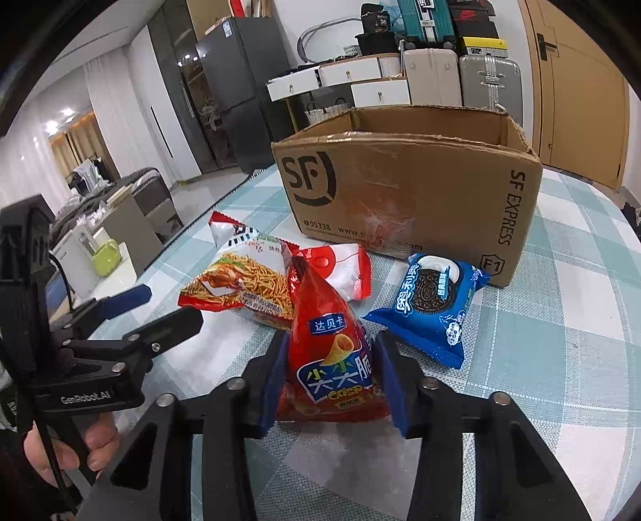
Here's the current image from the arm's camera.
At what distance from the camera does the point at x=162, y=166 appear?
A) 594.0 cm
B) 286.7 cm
B
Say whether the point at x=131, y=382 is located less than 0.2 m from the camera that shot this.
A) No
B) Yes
B
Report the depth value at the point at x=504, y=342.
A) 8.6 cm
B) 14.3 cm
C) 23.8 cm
B
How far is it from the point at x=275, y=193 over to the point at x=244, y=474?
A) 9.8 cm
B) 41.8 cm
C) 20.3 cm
B
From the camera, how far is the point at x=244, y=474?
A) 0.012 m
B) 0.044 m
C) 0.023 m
B
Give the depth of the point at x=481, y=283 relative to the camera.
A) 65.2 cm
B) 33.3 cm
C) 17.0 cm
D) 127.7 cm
C
